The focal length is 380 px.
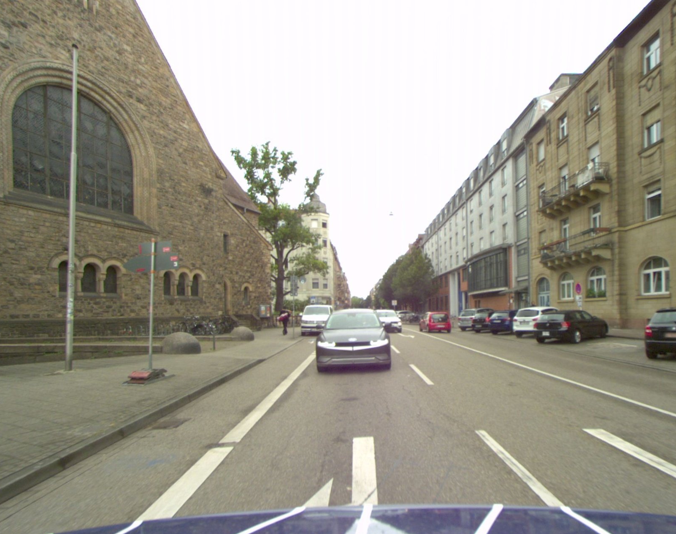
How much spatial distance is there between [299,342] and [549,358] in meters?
12.0

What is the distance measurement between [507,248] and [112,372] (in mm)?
34475

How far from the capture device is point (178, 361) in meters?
12.1

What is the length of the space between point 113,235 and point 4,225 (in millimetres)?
4289

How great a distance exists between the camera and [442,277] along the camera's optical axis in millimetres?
65898

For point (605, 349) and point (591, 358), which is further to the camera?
point (605, 349)

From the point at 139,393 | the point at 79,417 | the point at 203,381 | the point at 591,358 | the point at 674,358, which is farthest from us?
the point at 591,358

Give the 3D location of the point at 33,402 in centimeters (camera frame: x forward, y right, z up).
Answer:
(698, -531, -240)

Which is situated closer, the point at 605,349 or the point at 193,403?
the point at 193,403

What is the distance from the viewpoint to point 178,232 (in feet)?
78.8

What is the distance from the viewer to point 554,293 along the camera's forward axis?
26.3m

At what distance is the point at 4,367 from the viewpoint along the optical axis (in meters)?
10.1

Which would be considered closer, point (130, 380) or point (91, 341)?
point (130, 380)

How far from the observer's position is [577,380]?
8.38 m

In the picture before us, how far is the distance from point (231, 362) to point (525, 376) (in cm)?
851

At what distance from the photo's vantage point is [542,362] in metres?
11.5

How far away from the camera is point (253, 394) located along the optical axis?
25.9 ft

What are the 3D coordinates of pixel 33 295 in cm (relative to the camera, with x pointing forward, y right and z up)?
(1715, -1263, -131)

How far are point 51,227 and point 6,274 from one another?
107 inches

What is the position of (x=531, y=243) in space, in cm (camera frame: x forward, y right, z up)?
(3118, 1621, 188)

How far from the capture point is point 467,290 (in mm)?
50886

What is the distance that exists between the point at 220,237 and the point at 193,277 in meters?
3.72

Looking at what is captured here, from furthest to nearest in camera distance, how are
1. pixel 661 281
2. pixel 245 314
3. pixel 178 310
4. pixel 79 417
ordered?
1. pixel 245 314
2. pixel 178 310
3. pixel 661 281
4. pixel 79 417
